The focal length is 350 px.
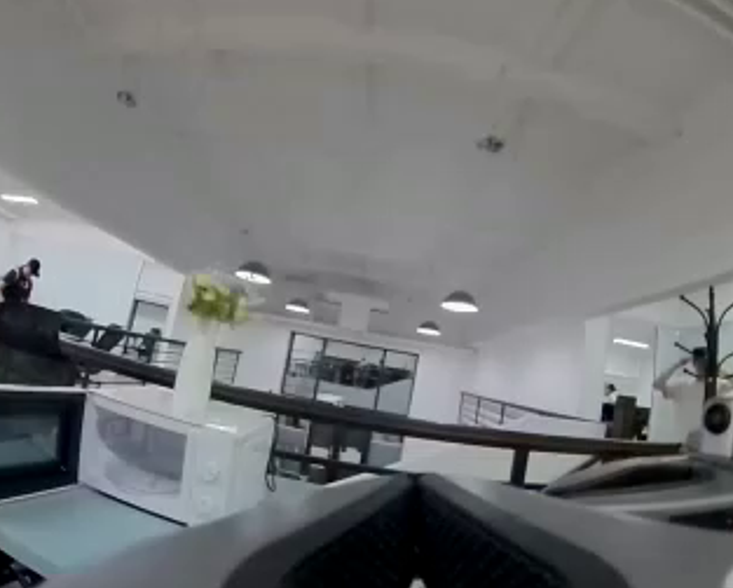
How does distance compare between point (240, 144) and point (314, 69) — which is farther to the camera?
point (240, 144)

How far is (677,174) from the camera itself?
227.0 centimetres

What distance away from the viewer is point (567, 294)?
3.893 meters

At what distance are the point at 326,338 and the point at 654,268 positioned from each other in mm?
6351

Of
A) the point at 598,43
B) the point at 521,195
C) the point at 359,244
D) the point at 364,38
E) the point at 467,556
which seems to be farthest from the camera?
the point at 359,244

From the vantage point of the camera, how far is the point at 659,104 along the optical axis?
83.37 inches

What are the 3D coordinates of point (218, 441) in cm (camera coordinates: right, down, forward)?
(-31.2, 30.4, 68.3)

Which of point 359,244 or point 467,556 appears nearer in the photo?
point 467,556

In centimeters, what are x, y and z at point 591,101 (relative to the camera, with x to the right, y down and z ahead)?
(182.4, -162.6, 236.8)

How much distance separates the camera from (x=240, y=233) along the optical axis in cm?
556.0

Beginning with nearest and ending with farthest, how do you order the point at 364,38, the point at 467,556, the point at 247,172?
1. the point at 467,556
2. the point at 364,38
3. the point at 247,172

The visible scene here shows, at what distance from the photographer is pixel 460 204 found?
4041 mm

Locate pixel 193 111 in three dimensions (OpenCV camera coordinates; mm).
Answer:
(-1907, -1971, 3449)

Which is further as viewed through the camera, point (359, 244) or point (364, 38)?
point (359, 244)

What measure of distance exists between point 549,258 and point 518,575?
492.4 cm

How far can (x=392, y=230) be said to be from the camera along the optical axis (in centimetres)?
485.4

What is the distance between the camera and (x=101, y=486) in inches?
27.63

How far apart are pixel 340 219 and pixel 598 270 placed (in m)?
3.344

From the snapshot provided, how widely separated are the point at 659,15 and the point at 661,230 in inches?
69.54

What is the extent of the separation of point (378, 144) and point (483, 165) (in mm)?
1110

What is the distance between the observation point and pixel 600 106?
2371 millimetres

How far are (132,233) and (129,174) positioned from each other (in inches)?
38.87

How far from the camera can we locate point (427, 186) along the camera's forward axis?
3897 mm
